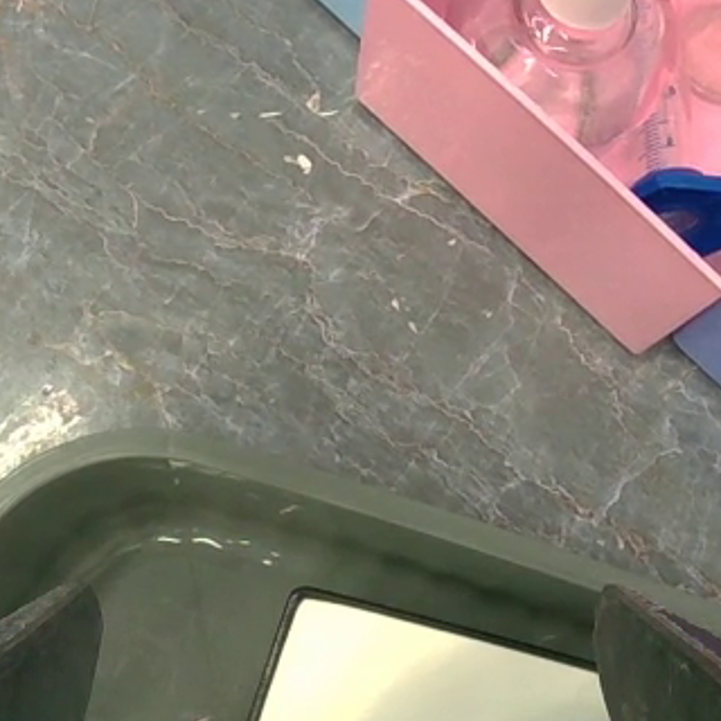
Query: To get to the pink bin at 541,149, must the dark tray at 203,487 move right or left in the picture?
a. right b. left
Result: a.
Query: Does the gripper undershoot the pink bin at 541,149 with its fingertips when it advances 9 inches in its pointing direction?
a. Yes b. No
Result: b.
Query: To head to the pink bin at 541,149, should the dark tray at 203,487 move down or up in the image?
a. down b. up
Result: b.
